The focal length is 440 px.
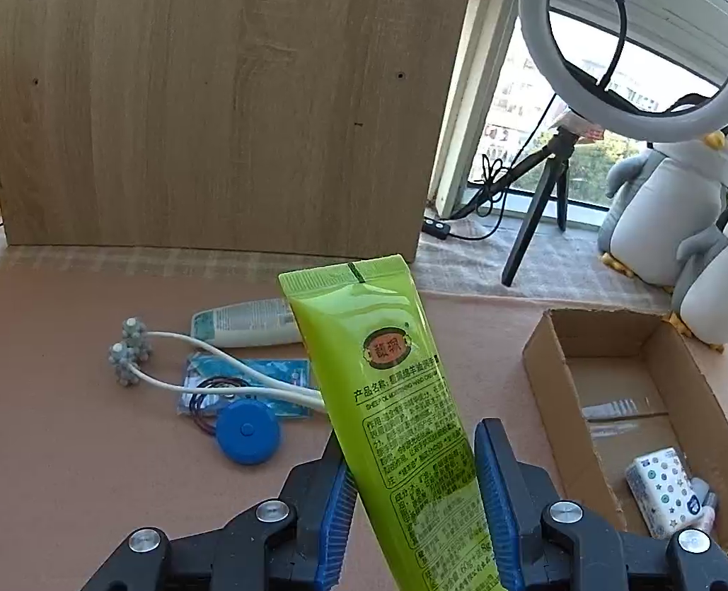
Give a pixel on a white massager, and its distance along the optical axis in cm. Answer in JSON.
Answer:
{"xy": [129, 353], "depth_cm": 31.8}

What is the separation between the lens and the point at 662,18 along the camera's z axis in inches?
14.21

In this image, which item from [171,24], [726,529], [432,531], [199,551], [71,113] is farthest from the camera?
[71,113]

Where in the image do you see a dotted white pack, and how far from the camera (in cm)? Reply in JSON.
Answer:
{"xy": [661, 485], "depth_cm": 27.2}

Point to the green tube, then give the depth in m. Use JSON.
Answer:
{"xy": [408, 454], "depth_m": 0.096}

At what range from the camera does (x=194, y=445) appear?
0.309m

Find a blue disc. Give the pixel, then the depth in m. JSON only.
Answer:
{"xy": [247, 432], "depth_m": 0.307}

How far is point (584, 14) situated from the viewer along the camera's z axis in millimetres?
405

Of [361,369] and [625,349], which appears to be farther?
[625,349]

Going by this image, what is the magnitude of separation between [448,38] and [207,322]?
35.0 cm

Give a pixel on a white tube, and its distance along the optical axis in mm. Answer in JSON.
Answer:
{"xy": [243, 322], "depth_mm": 374}

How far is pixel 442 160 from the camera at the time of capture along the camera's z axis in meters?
0.545

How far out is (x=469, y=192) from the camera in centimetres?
59.7

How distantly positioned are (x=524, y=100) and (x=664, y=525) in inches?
20.40

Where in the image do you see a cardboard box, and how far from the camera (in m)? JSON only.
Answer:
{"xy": [720, 418], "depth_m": 0.299}

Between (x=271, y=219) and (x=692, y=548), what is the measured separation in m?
0.462

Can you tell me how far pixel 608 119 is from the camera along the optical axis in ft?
1.263

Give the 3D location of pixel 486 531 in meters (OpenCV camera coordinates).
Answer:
(0.031, 0.062, 0.098)

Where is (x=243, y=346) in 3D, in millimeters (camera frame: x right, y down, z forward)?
(-108, 44, 375)

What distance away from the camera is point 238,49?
364 millimetres

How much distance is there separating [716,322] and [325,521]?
1.891ft

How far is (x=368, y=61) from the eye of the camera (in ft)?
1.241

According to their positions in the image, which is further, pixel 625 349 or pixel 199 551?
pixel 625 349
